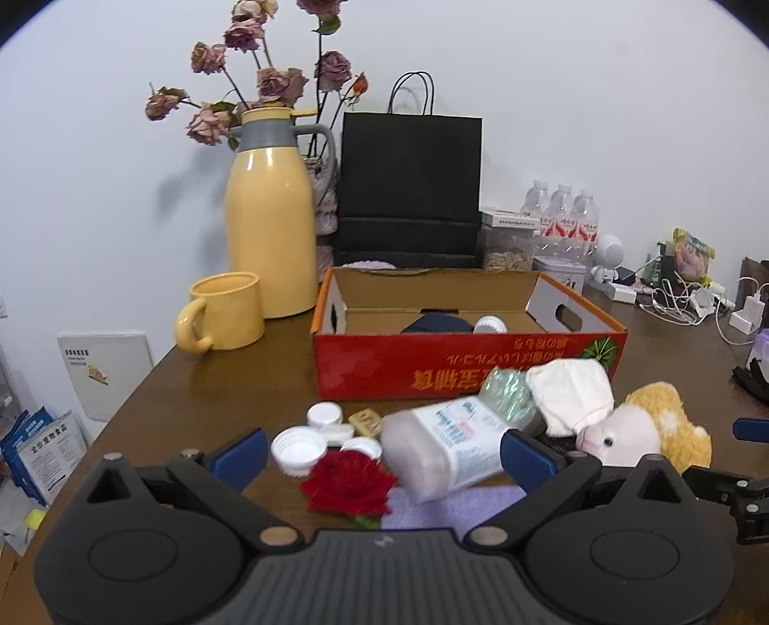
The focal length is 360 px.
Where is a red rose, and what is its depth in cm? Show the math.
Pixel: (348, 482)
Edges: (309, 476), (389, 489)
Span in the image = √((389 − 309)² + (489 − 476)²) = 81 px
Real span ≈ 5.0 cm
Depth = focal length × real span / span in the image = 360 × 5.0 / 81 = 22.2 cm
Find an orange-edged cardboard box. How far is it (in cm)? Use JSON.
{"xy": [364, 359], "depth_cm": 30.5}
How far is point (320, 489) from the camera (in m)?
0.20
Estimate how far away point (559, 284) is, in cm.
46.0
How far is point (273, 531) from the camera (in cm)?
5.9
